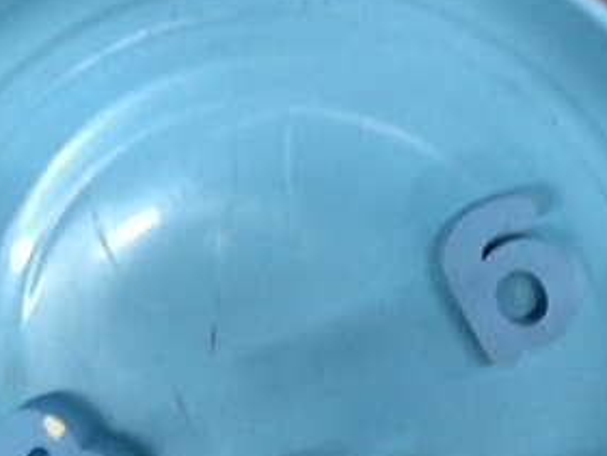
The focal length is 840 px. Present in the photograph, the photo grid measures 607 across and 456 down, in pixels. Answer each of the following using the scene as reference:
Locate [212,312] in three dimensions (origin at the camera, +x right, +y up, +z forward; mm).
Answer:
(-19, -18, 183)

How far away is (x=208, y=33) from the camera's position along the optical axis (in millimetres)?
169

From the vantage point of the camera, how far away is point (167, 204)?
0.591 ft

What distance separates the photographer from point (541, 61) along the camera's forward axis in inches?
6.15

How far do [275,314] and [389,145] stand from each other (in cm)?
4.3

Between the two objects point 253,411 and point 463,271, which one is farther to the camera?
point 253,411

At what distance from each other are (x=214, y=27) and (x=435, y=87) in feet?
0.15

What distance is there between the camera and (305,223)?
0.579 ft

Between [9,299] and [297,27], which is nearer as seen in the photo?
[297,27]

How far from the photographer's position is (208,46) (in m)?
0.17

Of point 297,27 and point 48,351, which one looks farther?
point 48,351

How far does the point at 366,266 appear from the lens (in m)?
0.18

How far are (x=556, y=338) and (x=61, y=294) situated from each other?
10.4cm

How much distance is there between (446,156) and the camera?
0.17 meters

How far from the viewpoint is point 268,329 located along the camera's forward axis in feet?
0.60

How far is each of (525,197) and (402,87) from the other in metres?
0.03

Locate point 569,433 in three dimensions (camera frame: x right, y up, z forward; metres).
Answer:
(0.057, -0.045, 0.176)

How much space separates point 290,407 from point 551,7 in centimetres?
10.0

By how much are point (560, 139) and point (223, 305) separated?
7.9 cm

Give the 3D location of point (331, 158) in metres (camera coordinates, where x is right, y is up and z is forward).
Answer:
(0.006, 0.014, 0.173)

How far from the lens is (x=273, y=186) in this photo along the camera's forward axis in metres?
0.18
